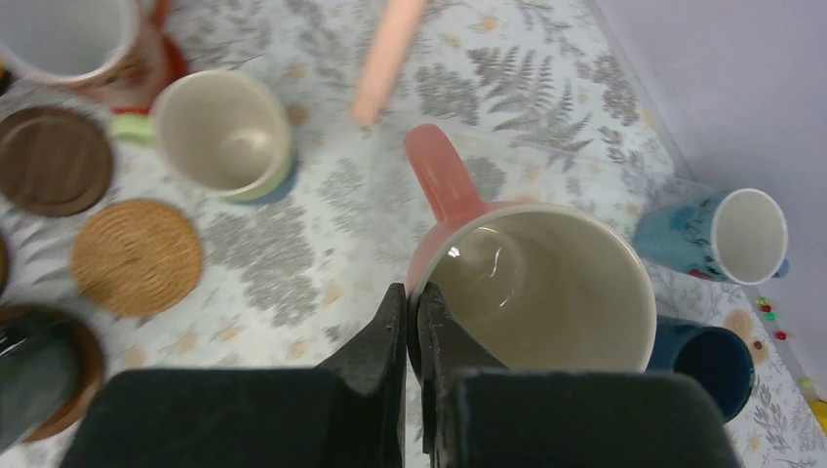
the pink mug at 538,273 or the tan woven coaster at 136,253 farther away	The tan woven coaster
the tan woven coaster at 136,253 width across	4 inches
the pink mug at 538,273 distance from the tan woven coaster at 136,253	13 inches
